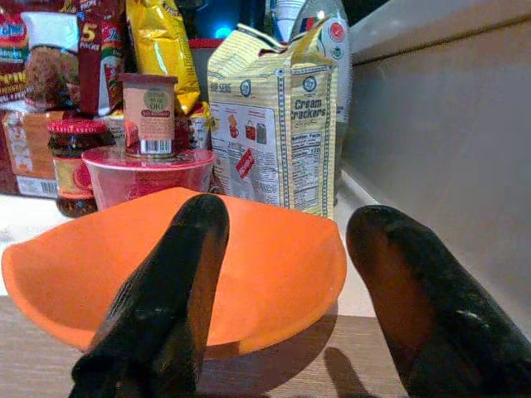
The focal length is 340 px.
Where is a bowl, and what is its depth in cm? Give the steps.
Location: (122, 177)
Edge pixels: (91, 180), (214, 159)
Apparent size = √((214 − 91)² + (180 − 159)²) = 125 px
Actual size ≈ 11.8 cm
Distance = focal length × actual size ÷ apparent size = 340 × 11.8 ÷ 125 = 32.1 cm
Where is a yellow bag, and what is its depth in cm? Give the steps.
Location: (163, 53)
Edge pixels: (136, 62), (189, 49)
Apparent size = √((189 − 136)² + (62 − 49)²) = 55 px
Actual size ≈ 6.6 cm
Distance = focal length × actual size ÷ apparent size = 340 × 6.6 ÷ 55 = 40.8 cm
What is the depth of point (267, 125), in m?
0.318
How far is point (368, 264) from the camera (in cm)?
9.2
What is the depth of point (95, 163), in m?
0.301
